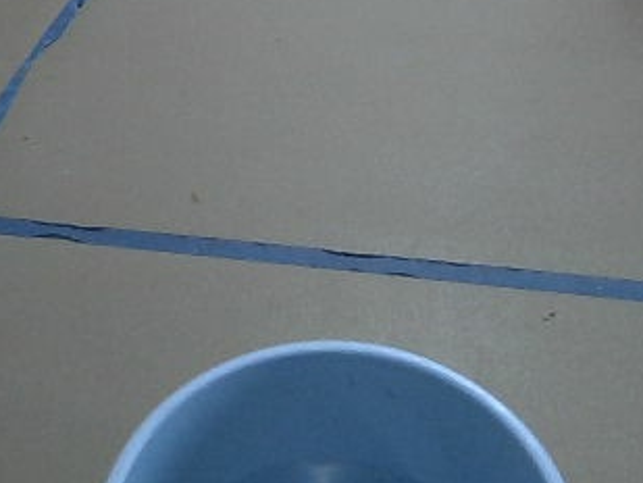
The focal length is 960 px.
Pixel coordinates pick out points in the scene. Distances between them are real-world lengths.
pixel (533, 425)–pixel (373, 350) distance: 14 centimeters
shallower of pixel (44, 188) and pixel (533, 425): Pixel (533, 425)
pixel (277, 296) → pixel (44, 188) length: 12 centimeters
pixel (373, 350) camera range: 18 centimeters
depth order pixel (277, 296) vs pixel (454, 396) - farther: Pixel (277, 296)
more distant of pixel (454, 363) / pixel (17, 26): Pixel (17, 26)
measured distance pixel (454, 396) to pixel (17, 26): 38 centimeters
